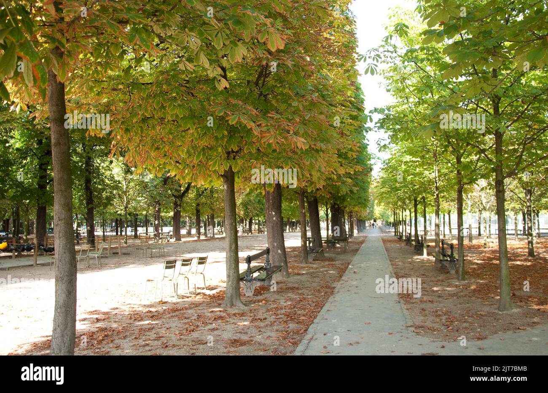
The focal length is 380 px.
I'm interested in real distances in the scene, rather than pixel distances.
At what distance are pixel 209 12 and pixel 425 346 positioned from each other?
18.2ft

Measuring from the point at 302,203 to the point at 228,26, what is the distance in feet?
42.3

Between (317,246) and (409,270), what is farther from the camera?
(317,246)

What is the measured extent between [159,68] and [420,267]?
1333 centimetres

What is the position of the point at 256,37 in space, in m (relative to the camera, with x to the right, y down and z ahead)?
(-0.34, -3.10, 7.48)

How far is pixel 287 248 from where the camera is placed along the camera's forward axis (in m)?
28.8

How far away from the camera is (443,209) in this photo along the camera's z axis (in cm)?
4100

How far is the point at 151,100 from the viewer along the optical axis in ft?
21.4

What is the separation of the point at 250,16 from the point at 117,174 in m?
37.9

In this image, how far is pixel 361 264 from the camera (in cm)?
1788

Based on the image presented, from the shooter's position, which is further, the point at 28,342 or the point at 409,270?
the point at 409,270

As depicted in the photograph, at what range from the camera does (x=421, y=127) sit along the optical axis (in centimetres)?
590

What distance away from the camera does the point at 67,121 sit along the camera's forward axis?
588 centimetres

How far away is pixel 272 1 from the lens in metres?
5.46

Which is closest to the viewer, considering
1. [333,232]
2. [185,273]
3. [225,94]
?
[225,94]

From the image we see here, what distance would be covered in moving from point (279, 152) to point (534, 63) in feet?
15.4

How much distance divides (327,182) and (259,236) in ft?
131

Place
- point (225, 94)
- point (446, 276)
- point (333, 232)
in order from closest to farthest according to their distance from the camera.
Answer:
point (225, 94) < point (446, 276) < point (333, 232)

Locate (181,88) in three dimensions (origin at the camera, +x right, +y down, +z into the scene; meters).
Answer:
(-1.57, -1.82, 6.51)

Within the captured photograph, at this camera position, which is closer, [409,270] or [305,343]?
[305,343]

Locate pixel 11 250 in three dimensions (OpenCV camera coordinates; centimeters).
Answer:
(-1789, 369, 2622)

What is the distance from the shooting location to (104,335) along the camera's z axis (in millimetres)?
6762

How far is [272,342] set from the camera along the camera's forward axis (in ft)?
20.7
